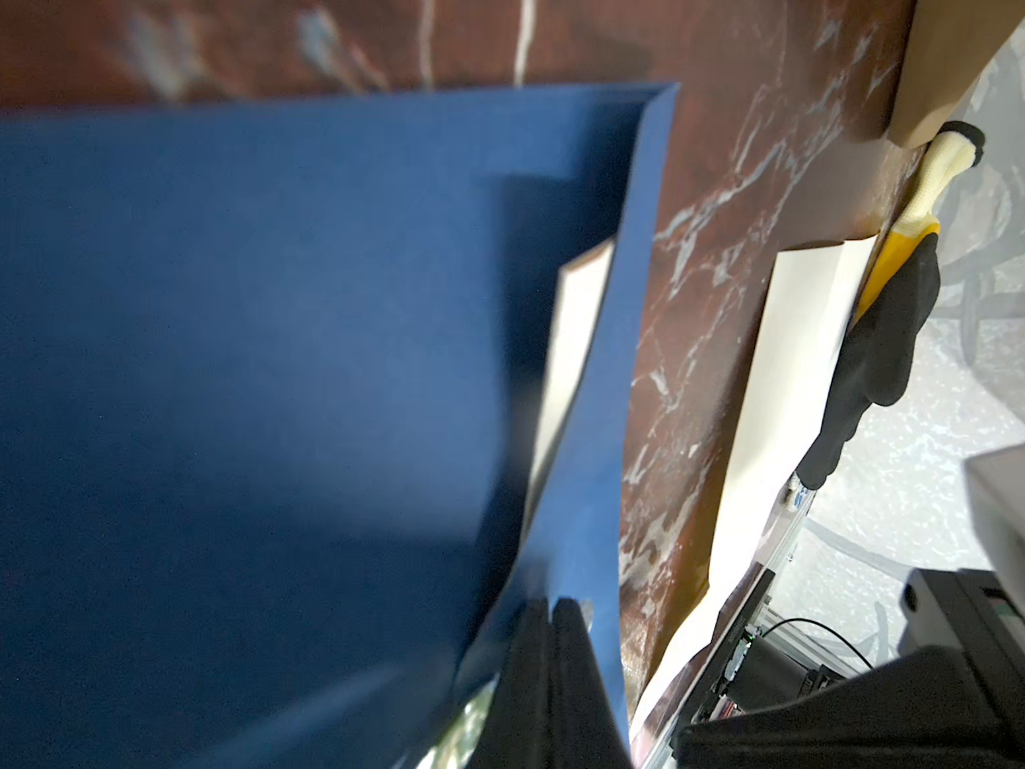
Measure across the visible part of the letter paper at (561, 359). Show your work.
Real size ≈ 4.4 cm
Edge pixels: (525, 507), (589, 250)
Apparent size = √((589 - 525)² + (507 - 250)²) = 265 px
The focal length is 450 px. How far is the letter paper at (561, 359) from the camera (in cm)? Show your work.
Depth = focal length · real size / apparent size = 450 · 4.4 / 265 = 7.5 cm
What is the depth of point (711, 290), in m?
0.11
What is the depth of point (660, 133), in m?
0.07
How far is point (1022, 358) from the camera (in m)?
0.47
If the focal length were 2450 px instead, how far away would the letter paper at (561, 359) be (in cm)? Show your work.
Depth = focal length · real size / apparent size = 2450 · 4.4 / 265 = 40.7 cm
